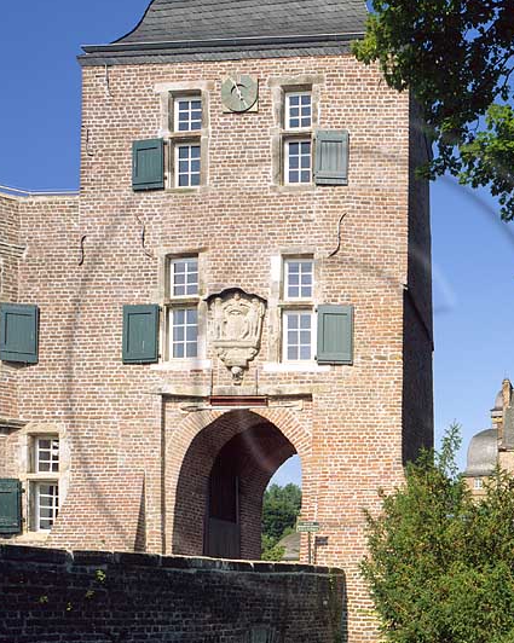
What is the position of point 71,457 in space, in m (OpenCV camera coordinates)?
(-3.48, 2.57, 19.31)

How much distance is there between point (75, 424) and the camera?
19.4 m

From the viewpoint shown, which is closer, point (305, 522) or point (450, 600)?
point (450, 600)

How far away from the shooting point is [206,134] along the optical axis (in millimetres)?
19804

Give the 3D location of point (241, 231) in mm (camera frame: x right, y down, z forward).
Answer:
(-287, -1686, 19350)

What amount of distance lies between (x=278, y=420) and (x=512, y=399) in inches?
1717

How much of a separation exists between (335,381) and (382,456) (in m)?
1.62

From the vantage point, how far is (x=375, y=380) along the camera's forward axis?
725 inches

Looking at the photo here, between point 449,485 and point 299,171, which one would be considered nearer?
point 449,485

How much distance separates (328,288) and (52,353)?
5422 mm

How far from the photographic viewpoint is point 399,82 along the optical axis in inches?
599

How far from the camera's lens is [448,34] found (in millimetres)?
14328

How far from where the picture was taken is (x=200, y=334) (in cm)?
1929

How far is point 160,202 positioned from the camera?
19.8 m

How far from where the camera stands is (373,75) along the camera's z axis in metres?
19.2

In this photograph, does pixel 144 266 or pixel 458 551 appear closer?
pixel 458 551

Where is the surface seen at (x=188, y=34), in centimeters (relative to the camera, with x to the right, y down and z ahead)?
(-134, -565, 2062)

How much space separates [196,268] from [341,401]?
150 inches

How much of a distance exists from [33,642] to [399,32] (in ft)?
30.6

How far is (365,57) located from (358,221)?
4.40 m

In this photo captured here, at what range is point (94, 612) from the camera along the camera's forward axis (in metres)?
10.4
